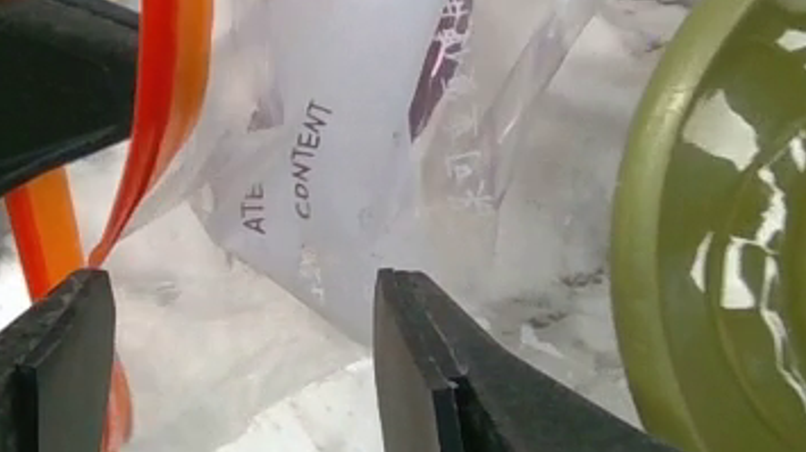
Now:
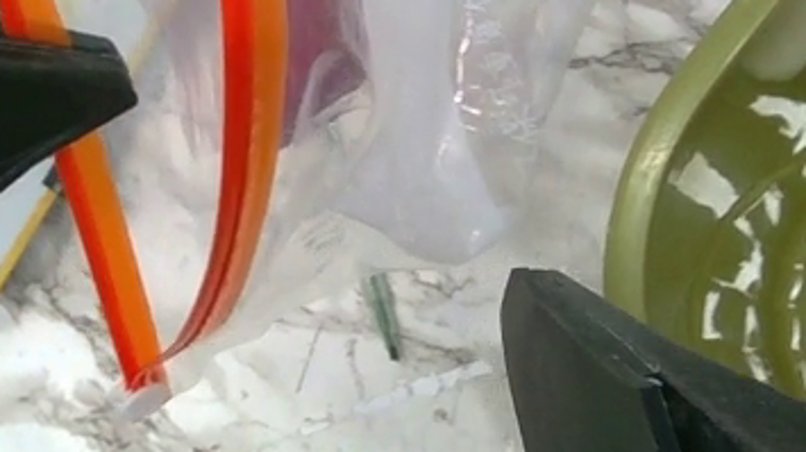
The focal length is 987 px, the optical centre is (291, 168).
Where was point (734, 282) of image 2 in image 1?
[754, 237]
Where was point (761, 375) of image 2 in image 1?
[781, 336]
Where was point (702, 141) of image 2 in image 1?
[725, 81]
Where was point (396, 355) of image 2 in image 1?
hidden
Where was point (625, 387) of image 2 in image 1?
on the gripper
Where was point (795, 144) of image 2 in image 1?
out of view
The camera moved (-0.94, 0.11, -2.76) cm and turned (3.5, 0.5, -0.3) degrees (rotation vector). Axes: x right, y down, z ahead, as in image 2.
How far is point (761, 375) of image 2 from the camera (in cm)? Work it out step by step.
Same point in image 1: (781, 336)
Lens distortion: small
Without the rotation = (781, 336) rotated by (-3.5, -0.5, 0.3) degrees = (775, 400)
Shift in y = 400 - 375 = 25 px
Pixels from centre = 400 - 168 = 232 px
Depth = (focal length * move down - pixels from centre * move ahead) / shift = (987 * 0.11 - 232 * (-2.76)) / 25 = (108.57 - (-640.32)) / 25 = 748.89 / 25 = 30.0 cm
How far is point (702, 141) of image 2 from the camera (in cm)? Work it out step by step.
Same point in image 1: (725, 81)
Lens distortion: small
Without the rotation = (725, 81) rotated by (-3.5, -0.5, 0.3) degrees = (714, 144)
Shift in x = 714 - 702 = 12 px
Pixels from centre = 714 - 291 = 423 px
Depth = (focal length * move right - pixels from centre * move ahead) / shift = (987 * (-0.94) - 423 * (-2.76)) / 12 = (-927.78 - (-1167.48)) / 12 = 239.7 / 12 = 20.0 cm
